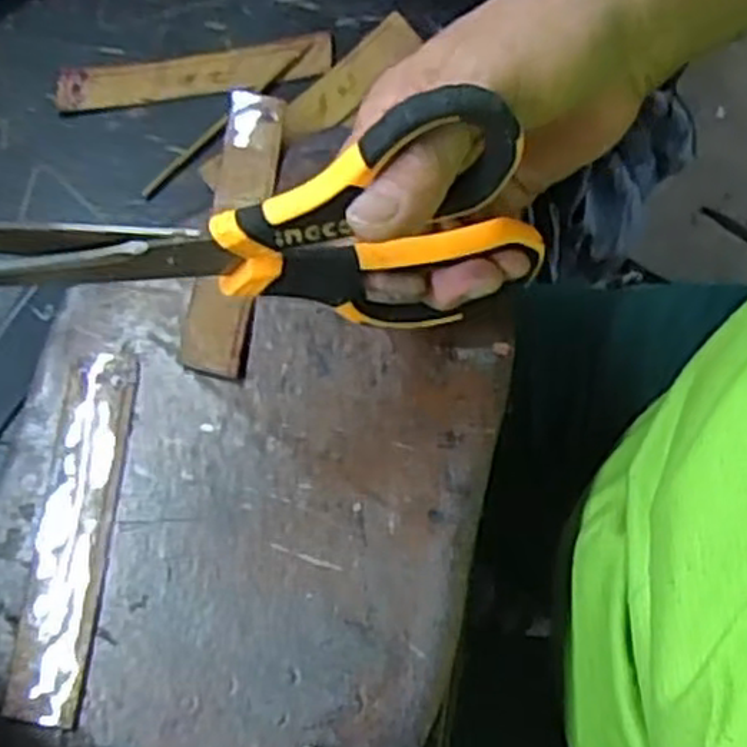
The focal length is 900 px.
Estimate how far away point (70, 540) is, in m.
0.32
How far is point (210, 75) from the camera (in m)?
0.41
